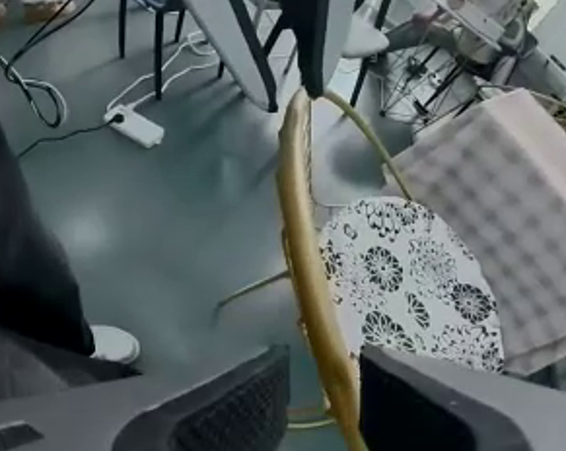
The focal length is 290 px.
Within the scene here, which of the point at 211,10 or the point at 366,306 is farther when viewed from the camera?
the point at 366,306

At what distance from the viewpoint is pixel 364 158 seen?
54.82 inches

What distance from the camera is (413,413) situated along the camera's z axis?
7.3cm

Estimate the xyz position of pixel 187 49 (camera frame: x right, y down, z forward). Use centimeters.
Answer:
(-48.3, -84.1, 126.9)

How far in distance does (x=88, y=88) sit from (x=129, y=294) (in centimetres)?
83.1

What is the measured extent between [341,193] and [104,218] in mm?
903

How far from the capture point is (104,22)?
3.891 ft

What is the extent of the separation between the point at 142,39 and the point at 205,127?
0.636 metres

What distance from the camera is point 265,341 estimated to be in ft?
2.753

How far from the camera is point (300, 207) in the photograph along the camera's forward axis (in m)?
0.134

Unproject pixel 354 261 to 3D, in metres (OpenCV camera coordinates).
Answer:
(0.117, 0.060, 0.470)

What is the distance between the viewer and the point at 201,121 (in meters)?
1.110

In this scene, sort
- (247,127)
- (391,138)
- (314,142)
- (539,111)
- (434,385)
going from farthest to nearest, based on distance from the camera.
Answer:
1. (391,138)
2. (314,142)
3. (247,127)
4. (539,111)
5. (434,385)

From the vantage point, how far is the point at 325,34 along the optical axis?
0.150m

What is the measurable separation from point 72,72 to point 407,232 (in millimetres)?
1369

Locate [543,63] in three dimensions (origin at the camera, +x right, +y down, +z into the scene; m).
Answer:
(2.927, -1.834, 2.259)

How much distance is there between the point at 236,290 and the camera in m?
0.881

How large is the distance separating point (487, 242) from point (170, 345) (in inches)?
34.74

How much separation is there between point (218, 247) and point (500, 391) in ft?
2.950

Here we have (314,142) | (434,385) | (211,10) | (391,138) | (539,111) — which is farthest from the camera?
(391,138)

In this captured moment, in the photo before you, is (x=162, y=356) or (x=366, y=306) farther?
(x=162, y=356)

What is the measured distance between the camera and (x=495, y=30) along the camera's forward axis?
1064mm

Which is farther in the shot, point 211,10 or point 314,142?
point 314,142
